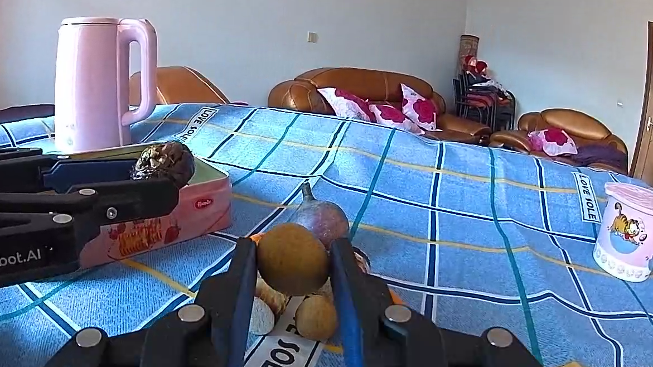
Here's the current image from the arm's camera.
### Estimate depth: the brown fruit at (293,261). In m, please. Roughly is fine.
That's 0.11 m.

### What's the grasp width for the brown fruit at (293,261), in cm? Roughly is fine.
I'd say 3 cm.

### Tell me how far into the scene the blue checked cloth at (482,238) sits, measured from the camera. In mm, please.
Looks like 296 mm.

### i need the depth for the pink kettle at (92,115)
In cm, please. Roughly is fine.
I'd estimate 46 cm.

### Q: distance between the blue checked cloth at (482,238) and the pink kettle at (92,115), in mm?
Around 545 mm, point to point.

